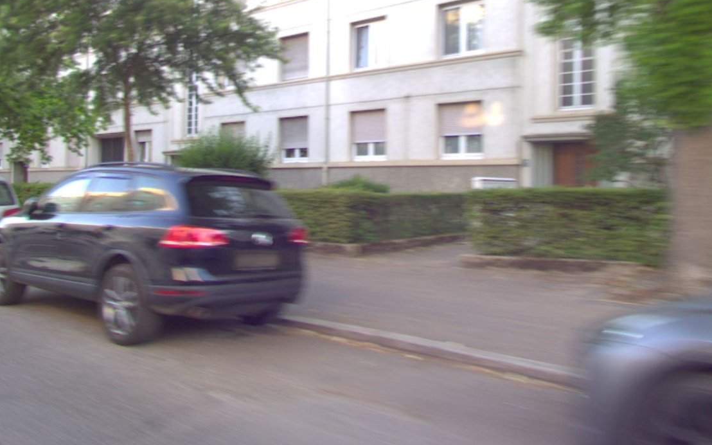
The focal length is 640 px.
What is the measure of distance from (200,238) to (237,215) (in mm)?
464

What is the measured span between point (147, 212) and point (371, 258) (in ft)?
21.9

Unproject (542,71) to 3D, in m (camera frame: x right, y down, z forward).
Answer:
(5.13, -4.03, 17.44)

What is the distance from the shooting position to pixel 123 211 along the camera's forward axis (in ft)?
20.6

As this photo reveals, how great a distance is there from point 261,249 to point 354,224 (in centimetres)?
643

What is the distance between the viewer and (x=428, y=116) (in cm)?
1964

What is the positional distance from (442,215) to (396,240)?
1778 mm

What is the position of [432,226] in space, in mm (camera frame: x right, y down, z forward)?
(1754, 81, 14718)

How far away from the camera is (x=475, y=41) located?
62.8 ft

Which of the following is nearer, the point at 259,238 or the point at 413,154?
the point at 259,238

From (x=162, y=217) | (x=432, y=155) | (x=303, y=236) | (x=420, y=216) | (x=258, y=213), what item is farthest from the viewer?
(x=432, y=155)

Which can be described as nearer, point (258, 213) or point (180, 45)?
point (258, 213)

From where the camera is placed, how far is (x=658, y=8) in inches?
278

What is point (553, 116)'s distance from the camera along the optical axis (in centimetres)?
1717

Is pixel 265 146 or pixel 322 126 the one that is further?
pixel 322 126

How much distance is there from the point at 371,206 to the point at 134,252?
7715mm

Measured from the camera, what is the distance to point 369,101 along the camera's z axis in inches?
832

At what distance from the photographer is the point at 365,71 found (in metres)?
21.1

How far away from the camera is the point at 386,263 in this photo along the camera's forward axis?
1162cm

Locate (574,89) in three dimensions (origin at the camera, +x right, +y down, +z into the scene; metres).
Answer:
(6.94, -4.09, 20.12)

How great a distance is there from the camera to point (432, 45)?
19485mm

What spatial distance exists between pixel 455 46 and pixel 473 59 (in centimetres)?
119

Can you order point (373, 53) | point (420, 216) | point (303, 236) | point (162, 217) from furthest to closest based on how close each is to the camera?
point (373, 53) → point (420, 216) → point (303, 236) → point (162, 217)
